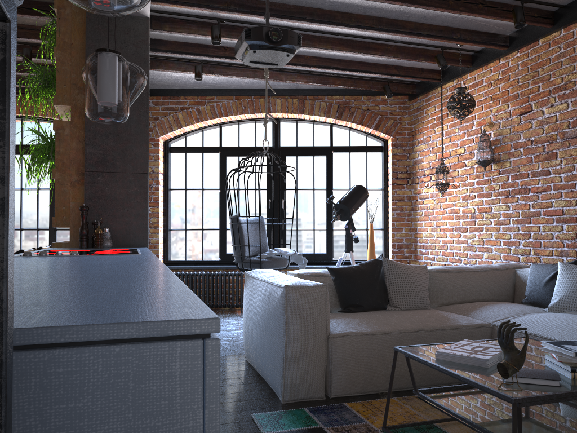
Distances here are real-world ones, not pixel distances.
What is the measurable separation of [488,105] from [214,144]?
4029 centimetres

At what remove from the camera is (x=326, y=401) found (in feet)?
9.12

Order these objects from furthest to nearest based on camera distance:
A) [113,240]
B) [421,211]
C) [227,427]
[421,211]
[113,240]
[227,427]

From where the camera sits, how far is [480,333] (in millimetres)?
3105

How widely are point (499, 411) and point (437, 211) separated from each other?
12.5ft

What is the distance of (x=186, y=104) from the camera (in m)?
6.25

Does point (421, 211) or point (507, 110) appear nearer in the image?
point (507, 110)

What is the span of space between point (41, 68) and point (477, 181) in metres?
3.98

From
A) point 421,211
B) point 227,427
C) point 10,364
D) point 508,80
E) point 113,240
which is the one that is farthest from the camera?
point 421,211

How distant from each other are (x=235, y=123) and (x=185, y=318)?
6143 millimetres

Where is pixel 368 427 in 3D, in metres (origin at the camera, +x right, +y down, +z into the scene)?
(0.38, 0.99, 2.38)

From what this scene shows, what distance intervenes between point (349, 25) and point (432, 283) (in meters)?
2.17

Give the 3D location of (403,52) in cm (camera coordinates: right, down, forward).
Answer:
(110, -161, 480)

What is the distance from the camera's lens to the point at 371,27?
413 cm

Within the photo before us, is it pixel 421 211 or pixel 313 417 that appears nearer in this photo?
pixel 313 417

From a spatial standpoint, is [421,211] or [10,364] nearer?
[10,364]

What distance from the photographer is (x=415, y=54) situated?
4842 mm

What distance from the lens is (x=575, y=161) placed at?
3905mm

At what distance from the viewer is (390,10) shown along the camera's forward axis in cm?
405

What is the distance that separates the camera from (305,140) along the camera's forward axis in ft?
145

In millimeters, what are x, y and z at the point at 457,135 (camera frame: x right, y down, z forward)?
(1804, -896, 5323)

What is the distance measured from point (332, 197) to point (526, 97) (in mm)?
2050

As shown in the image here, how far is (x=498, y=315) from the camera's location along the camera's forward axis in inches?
130
